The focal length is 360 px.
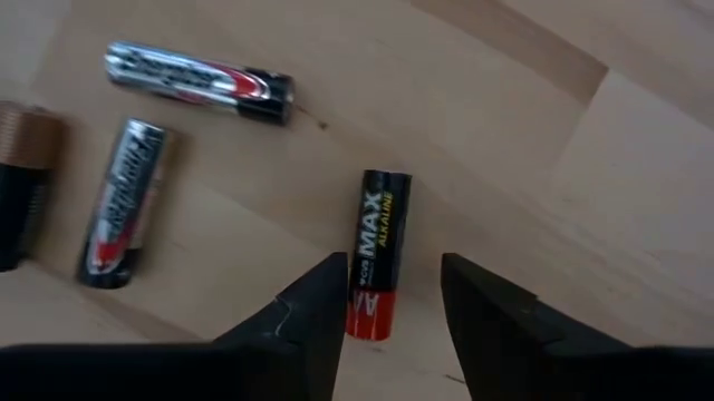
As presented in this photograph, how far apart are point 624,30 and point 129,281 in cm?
17.1

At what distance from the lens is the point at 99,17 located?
10.8cm

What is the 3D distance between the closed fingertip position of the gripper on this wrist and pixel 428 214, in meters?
0.019

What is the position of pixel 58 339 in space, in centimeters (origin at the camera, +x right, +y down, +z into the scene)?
(-9.8, 4.5, 11.7)

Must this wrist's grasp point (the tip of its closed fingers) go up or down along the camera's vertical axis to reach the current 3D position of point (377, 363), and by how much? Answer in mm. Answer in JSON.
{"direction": "down", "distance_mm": 34}

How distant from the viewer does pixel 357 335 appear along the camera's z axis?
0.107m

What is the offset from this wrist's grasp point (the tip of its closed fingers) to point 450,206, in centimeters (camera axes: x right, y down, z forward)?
(1.7, -1.7, 0.3)

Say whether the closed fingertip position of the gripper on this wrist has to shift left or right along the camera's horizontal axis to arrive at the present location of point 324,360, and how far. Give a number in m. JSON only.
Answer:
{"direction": "left", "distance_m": 0.017}

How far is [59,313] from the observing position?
0.116 metres

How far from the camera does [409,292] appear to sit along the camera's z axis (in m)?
0.114

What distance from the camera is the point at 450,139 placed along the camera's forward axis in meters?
0.110

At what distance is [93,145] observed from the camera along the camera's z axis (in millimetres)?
111

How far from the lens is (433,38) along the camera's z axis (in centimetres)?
10.8

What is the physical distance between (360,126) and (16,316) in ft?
0.417

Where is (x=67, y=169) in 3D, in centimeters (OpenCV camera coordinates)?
(-9.1, -1.0, 11.2)

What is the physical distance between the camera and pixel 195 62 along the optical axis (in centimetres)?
9.8

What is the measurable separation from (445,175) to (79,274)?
11.1 centimetres

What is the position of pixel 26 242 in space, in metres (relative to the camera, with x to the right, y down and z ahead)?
(-0.100, 0.012, 0.108)

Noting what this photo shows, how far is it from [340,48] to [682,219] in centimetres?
11.8

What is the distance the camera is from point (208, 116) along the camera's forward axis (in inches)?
4.35

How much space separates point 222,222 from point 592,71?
122mm

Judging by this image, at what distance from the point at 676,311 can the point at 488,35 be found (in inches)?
4.15
